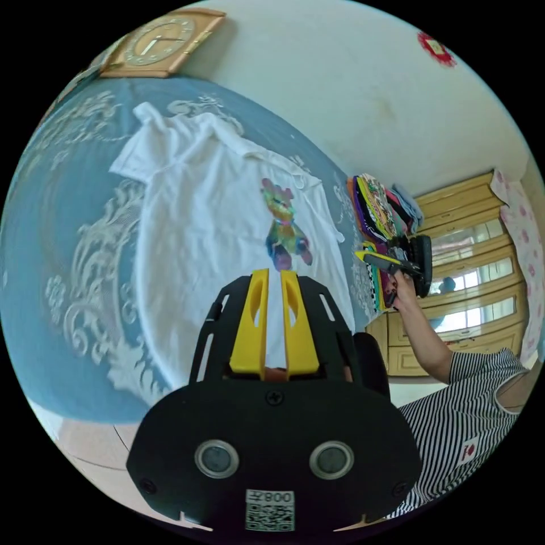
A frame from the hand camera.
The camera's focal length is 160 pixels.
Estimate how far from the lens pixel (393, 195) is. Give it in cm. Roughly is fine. About 137 cm.
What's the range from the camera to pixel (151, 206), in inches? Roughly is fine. About 10 in.
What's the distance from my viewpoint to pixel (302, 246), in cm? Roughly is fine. About 53 cm.
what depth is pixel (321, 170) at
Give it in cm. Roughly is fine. About 88 cm.
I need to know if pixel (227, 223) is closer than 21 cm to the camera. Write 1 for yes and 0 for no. 0
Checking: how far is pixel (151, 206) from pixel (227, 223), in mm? About 176 mm.
